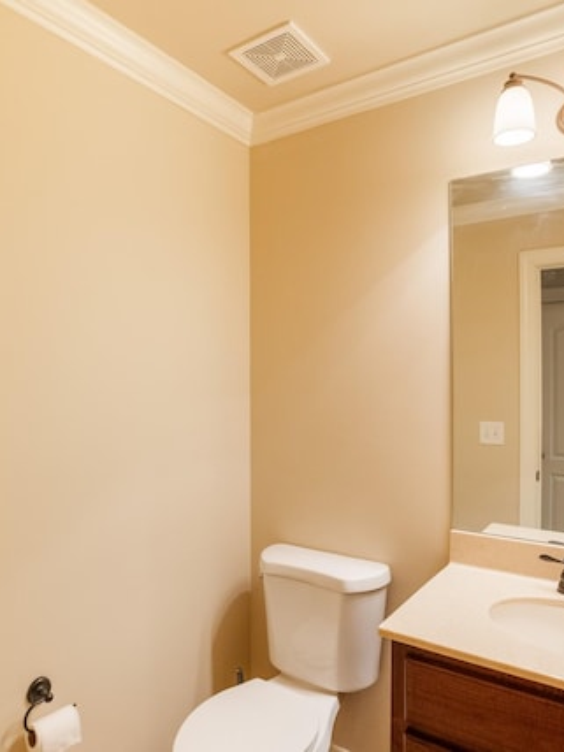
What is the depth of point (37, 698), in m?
1.368
